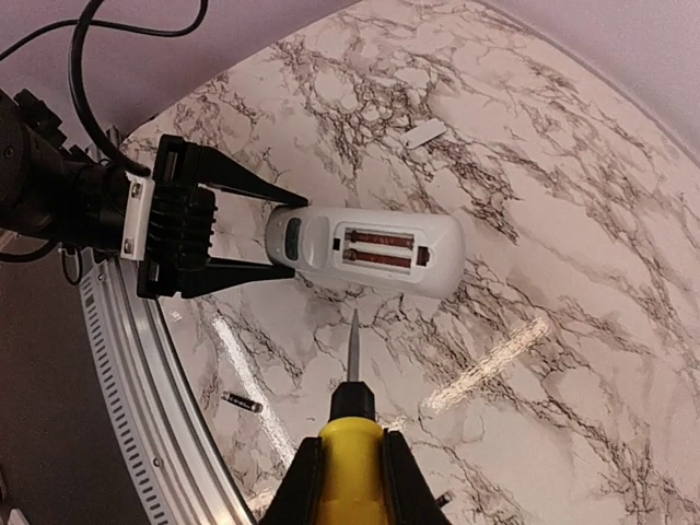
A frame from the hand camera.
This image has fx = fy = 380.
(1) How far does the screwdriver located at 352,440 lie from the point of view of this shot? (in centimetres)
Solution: Approx. 8.7 centimetres.
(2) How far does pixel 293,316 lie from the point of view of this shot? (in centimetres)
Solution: Approx. 39.2 centimetres.
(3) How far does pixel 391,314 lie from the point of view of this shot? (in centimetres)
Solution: Approx. 37.1 centimetres.
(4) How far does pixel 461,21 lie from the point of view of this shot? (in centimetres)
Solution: Approx. 54.3 centimetres.
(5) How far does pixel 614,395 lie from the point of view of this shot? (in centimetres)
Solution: Approx. 28.6 centimetres.
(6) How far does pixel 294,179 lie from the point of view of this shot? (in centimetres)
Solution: Approx. 46.4 centimetres.
